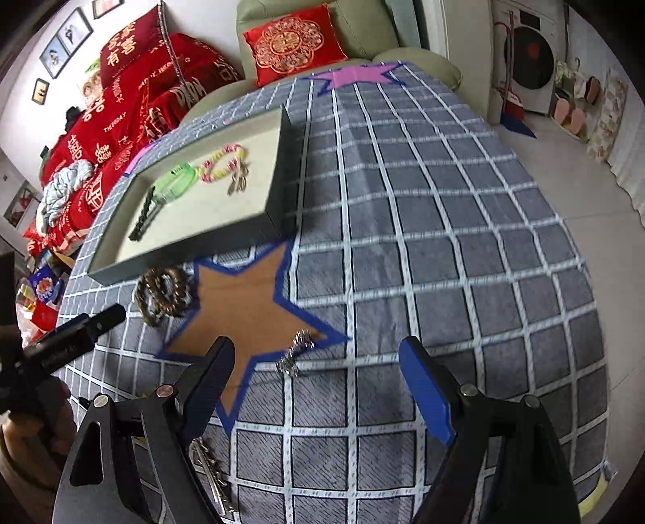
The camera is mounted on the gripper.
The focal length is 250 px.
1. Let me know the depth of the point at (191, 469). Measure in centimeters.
4.2
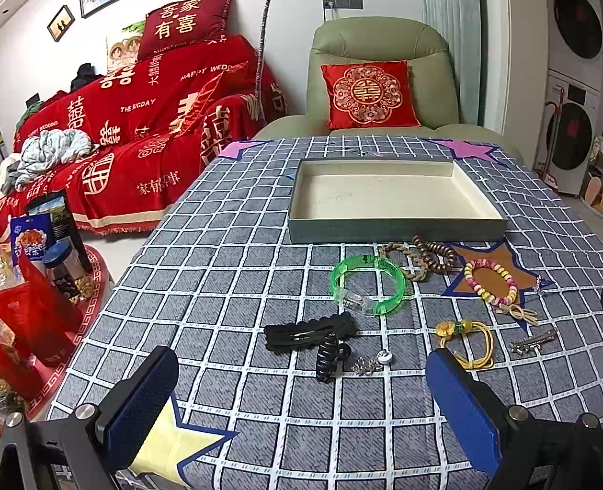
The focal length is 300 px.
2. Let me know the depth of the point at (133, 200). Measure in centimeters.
130.4
